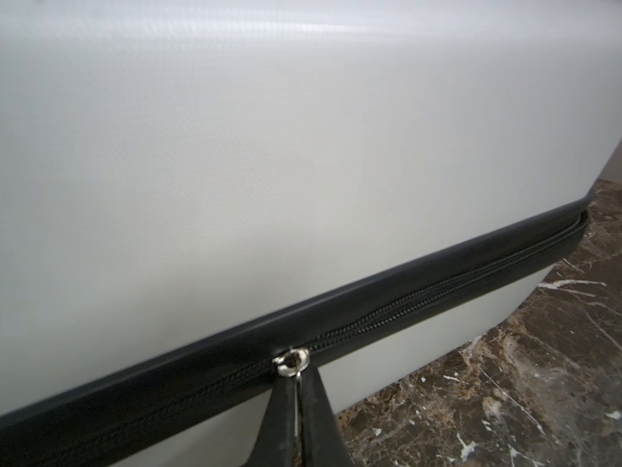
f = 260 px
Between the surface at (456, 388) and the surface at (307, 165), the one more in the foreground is the surface at (307, 165).
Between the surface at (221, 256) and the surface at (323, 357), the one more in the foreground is the surface at (221, 256).
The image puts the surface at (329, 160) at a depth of 6.6 centimeters.
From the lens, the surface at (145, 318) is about 6.6 centimeters away.
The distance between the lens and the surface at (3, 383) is 5.8 centimeters.
